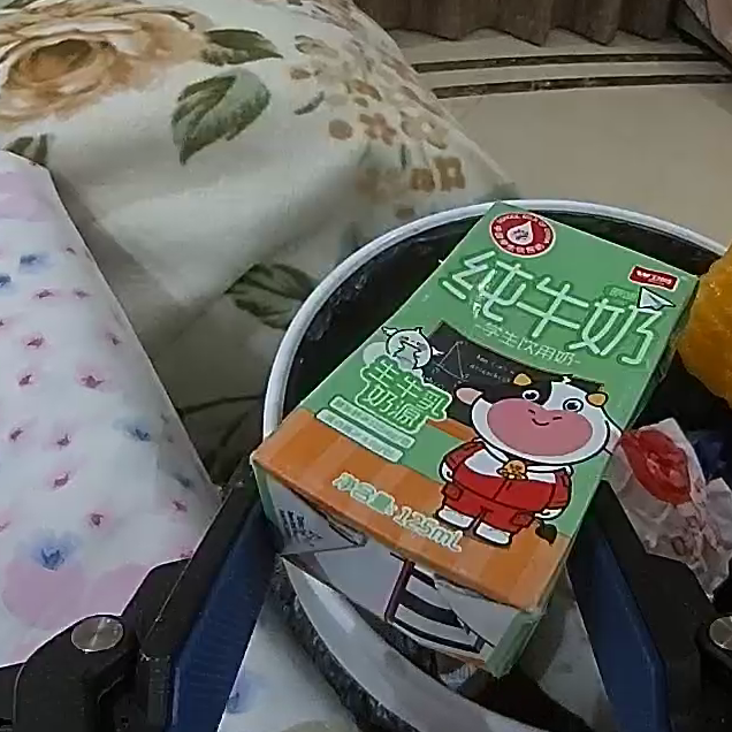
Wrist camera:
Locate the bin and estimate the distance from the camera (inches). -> 288,370, 7.7 inches
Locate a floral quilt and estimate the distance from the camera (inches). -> 46,70, 14.7 inches
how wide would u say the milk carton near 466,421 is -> Around 1.8 inches, I'd say.
